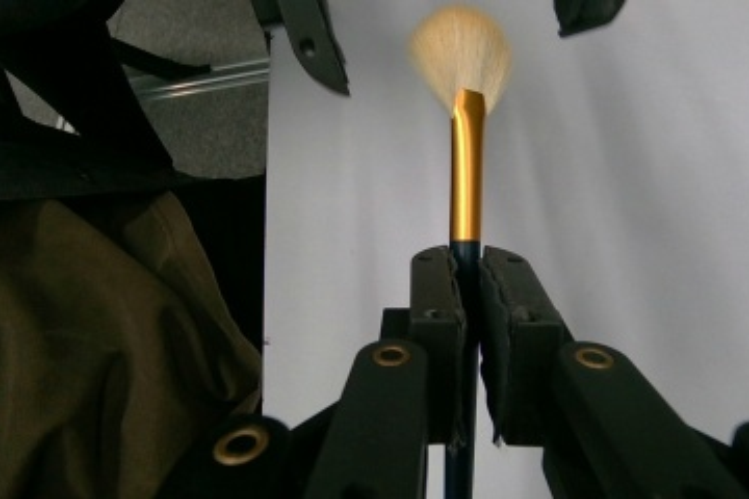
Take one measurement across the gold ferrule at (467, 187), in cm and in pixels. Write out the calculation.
Real size ≈ 2.9 cm
Edge pixels: (466, 240), (469, 90)
Apparent size = √((469 - 466)² + (240 - 90)²) = 150 px
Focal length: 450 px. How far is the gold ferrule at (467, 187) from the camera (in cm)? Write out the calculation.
Distance = focal length × real size / apparent size = 450 × 2.9 / 150 = 8.7 cm
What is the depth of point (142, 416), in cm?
26.4
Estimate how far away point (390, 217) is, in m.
0.227
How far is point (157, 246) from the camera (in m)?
0.319
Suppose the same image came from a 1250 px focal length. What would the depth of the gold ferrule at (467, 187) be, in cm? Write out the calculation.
Distance = focal length × real size / apparent size = 1250 × 2.9 / 150 = 24.2 cm
